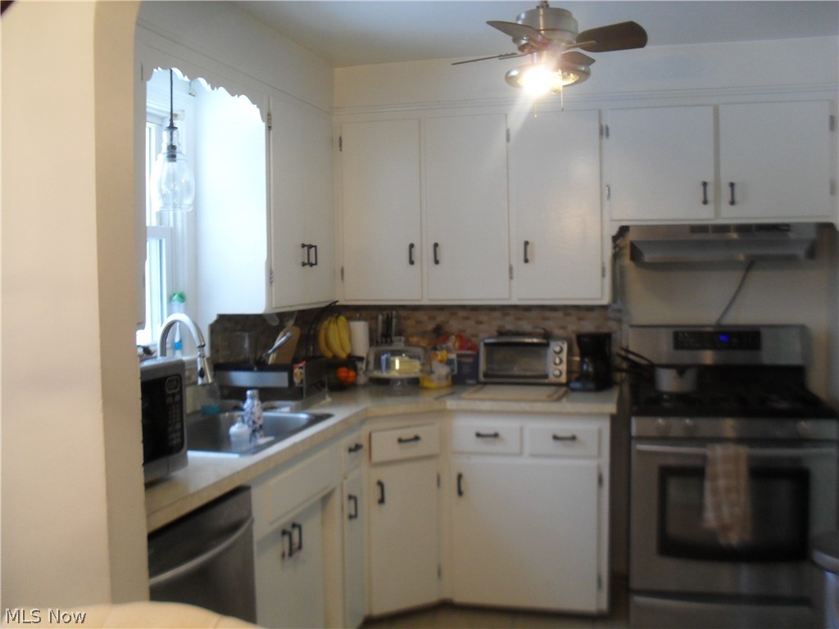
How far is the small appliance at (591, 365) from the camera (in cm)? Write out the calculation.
Endpoints: (591, 331), (591, 391)
Actual size ~ 26.5 cm
Size in the image = 391 - 331 = 60 px
Focal length ~ 850 px
Depth = focal length * actual size / size in the image = 850 * 26.5 / 60 = 375.4 cm
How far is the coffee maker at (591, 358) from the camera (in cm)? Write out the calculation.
Endpoints: (591, 331), (591, 391)
Actual size ~ 26.7 cm
Size in the image = 391 - 331 = 60 px
Depth = focal length * actual size / size in the image = 850 * 26.7 / 60 = 378.2 cm
